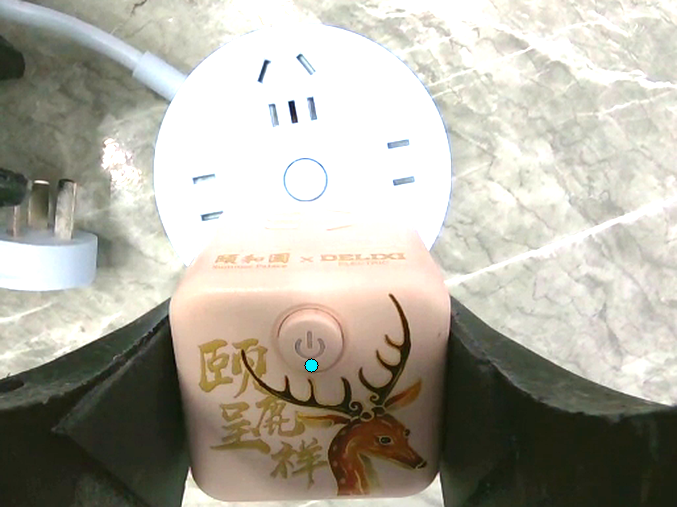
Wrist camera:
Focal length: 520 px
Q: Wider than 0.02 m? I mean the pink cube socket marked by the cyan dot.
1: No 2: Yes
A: 2
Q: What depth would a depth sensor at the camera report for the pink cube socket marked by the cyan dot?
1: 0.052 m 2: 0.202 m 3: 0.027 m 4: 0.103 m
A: 4
